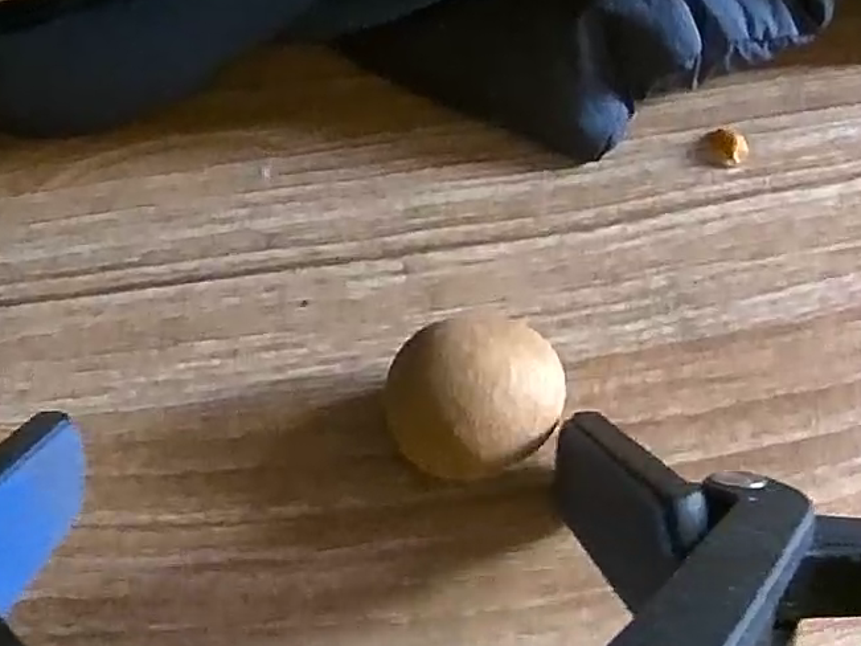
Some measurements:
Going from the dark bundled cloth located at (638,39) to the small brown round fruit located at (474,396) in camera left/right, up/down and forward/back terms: 1.4 inches left, 2.3 inches down and 1.2 inches back.
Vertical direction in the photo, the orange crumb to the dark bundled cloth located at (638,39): up.
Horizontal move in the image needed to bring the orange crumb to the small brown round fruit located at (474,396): left.
